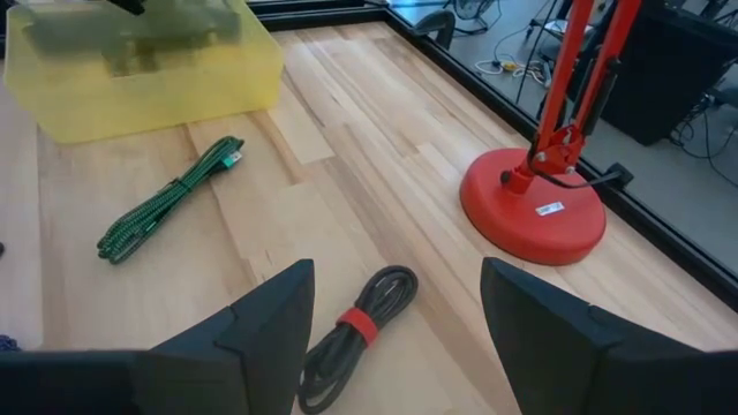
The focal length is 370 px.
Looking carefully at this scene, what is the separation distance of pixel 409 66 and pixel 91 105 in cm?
42.0

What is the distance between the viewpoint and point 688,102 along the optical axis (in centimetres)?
192.0

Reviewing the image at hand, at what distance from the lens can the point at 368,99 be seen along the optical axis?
0.50 meters

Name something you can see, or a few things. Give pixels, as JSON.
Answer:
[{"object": "green cable", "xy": [173, 197]}, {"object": "red tie", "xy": [359, 329]}]

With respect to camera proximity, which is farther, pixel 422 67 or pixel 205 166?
pixel 422 67

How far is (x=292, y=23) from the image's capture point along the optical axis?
0.61 metres

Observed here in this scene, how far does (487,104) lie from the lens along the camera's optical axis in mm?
535

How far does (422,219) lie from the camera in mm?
371

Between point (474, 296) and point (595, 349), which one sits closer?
point (595, 349)

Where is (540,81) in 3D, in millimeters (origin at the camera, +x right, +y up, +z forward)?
(1143, 845, 2445)

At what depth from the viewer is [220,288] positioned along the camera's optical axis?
0.29 m

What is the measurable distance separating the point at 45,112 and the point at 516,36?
3.26 meters

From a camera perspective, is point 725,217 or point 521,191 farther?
point 725,217

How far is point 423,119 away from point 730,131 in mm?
2983

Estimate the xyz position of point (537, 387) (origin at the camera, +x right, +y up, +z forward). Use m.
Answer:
(0.036, -0.038, 0.079)

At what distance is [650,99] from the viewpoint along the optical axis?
2.04 metres

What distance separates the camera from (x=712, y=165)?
2.14 metres

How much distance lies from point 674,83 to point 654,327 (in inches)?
87.76
